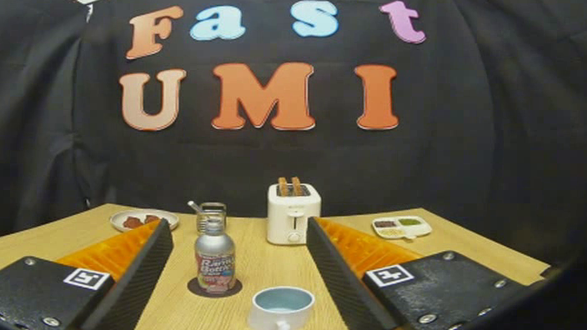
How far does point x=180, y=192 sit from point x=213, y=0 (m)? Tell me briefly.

~0.881 m

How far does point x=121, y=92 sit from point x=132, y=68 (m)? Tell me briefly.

~0.126 m

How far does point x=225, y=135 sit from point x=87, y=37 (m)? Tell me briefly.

~0.900 m

